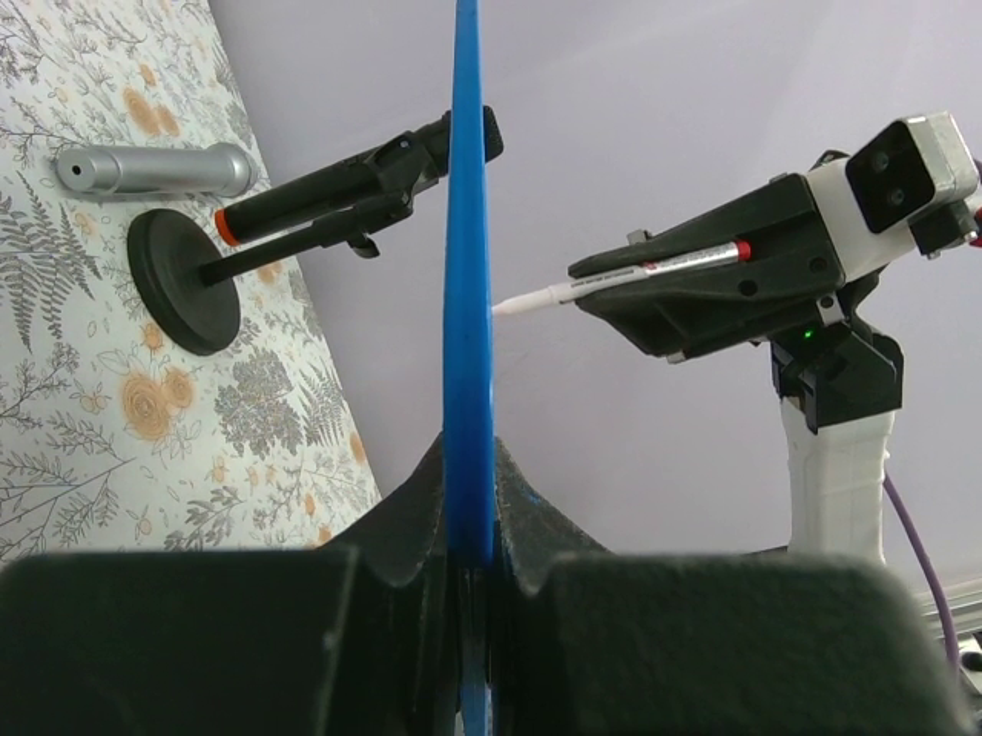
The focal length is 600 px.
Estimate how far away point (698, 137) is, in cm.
73.4
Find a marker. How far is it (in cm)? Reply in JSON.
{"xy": [734, 252], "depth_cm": 28.6}
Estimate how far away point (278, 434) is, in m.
0.544
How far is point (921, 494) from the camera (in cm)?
79.1
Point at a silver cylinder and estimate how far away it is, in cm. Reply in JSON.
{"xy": [223, 169], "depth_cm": 51.9}
